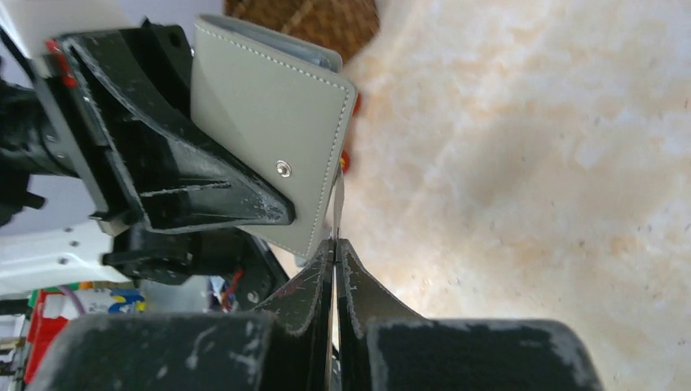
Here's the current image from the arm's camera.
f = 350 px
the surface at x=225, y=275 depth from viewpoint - 46.3 cm
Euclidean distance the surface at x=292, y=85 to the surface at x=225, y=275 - 38.1 cm
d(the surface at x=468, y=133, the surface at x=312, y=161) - 15.9 cm
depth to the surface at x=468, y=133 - 26.8 cm
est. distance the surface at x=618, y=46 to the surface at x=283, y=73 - 20.2 cm
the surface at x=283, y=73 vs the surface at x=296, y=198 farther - the surface at x=296, y=198
